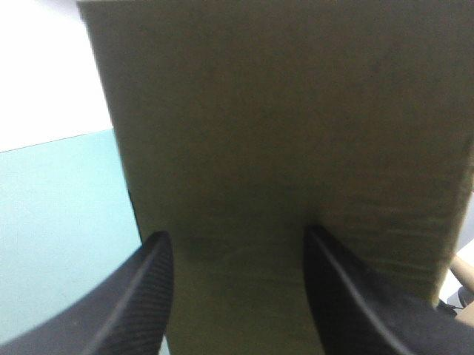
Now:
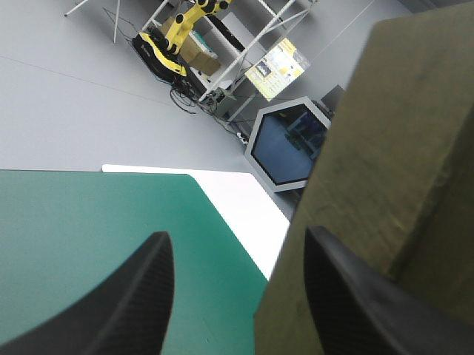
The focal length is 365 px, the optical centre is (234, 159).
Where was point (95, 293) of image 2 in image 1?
on the gripper
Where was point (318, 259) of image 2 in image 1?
on the gripper
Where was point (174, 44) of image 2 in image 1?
out of view
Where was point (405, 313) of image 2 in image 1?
on the gripper
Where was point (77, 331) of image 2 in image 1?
on the gripper
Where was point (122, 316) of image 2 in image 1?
on the gripper
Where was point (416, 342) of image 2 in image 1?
on the gripper
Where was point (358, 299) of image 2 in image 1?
on the gripper
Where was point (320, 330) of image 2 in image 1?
on the gripper
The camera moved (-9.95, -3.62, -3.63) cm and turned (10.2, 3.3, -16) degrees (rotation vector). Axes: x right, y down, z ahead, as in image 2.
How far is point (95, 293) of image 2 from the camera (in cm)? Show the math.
Same point in image 1: it moves with the camera, so can't triangulate
Depth ≈ 8.3 cm
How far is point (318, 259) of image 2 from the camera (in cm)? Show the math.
Same point in image 1: it moves with the camera, so can't triangulate
Depth ≈ 10.0 cm
